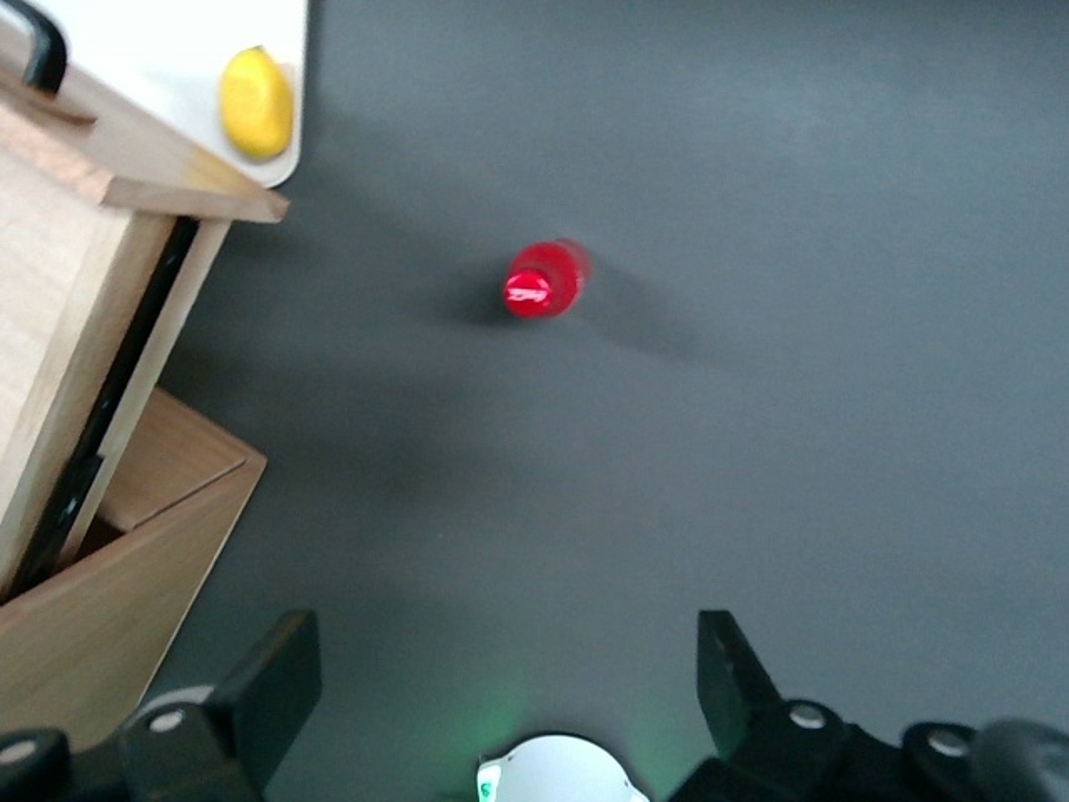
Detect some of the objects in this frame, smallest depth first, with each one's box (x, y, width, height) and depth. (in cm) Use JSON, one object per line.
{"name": "wooden drawer cabinet", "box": [0, 20, 286, 582], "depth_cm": 29.6}
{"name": "red bottle", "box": [503, 239, 88, 78], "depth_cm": 37.5}
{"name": "yellow lemon", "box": [219, 47, 75, 112], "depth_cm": 50.0}
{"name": "white tray", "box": [35, 0, 272, 187], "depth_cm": 54.3}

